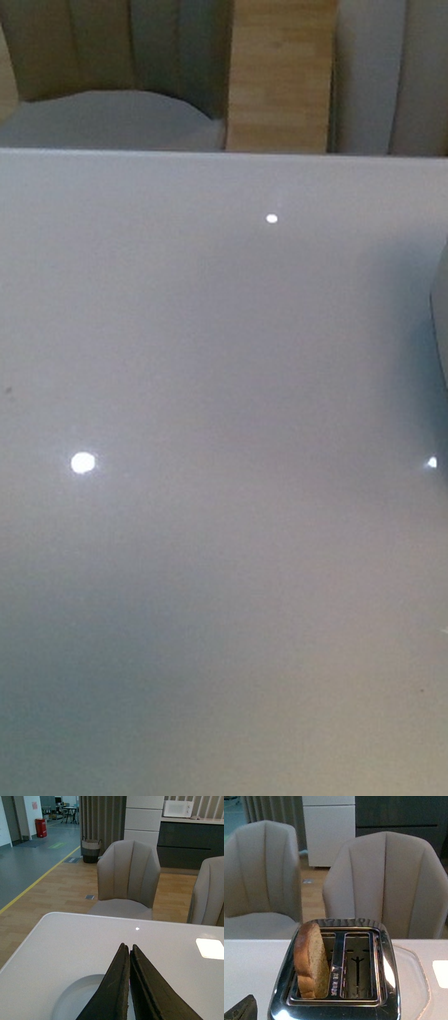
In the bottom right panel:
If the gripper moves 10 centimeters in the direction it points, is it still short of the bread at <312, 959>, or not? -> Yep
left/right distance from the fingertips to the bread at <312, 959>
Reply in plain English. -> Estimate: 5.1 centimeters to the left.
